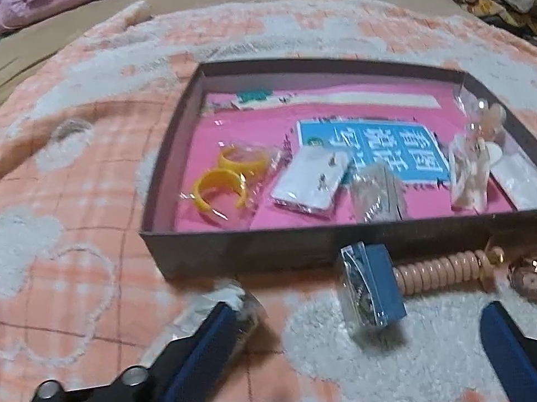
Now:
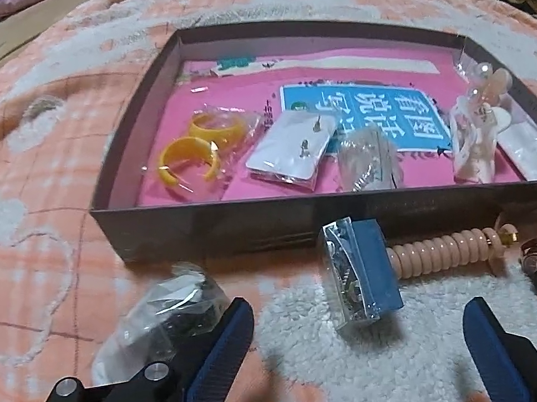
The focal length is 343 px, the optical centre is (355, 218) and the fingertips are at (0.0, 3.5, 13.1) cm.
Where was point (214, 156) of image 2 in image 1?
[243, 187]
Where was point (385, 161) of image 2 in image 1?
[392, 194]
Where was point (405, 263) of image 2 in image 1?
[408, 281]
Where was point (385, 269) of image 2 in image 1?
[392, 285]
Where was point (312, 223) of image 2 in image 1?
[329, 247]
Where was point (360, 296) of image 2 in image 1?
[372, 307]
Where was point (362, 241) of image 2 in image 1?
[373, 262]
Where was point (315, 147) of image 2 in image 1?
[331, 181]
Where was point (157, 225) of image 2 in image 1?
[195, 246]
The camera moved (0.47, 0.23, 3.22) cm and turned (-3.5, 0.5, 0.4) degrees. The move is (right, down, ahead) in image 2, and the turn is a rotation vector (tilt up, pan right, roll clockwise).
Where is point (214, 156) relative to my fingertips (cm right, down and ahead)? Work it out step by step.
In image 1: (243, 187)
Lens distortion: too large to triangulate
Estimated depth ≈ 18.2 cm
Right of the camera ≈ -8.1 cm
Down from the camera ≈ -3.6 cm
From the fingertips = (right, down, depth) − fingertips = (-8.1, -3.6, 18.2) − (0.0, 3.5, 13.1) = (-8.1, -7.1, 5.1) cm
Would the fingertips close on that exact spot? no
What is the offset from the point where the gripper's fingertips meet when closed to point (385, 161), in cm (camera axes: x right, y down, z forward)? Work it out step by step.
In image 1: (392, 194)
Lens distortion: small
Corrected for the turn = (392, 194) rotated by (3.5, -0.5, -0.4) degrees = (389, 173)
Parallax in y = 173 − 161 = 12 px
Pixels from centre = 173 − 218 = -45 px
Depth = (focal length × move down − pixels from centre × move ahead) ÷ parallax = (343 × 0.23 − (-45) × 3.22) ÷ 12 = (78.89 − (-144.9)) ÷ 12 = 223.79 ÷ 12 = 18.6 cm
Right of the camera = (x − centre x) × depth ÷ focal length = (385 − 355) × 18.6 ÷ 343 = 1.6 cm
Down from the camera = (y − centre y) × depth ÷ focal length = (161 − 218) × 18.6 ÷ 343 = -3.1 cm
From the fingertips = (right, down, depth) − fingertips = (1.6, -3.1, 18.6) − (0.0, 3.5, 13.1) = (1.6, -6.6, 5.5) cm
Would the fingertips close on that exact spot? no
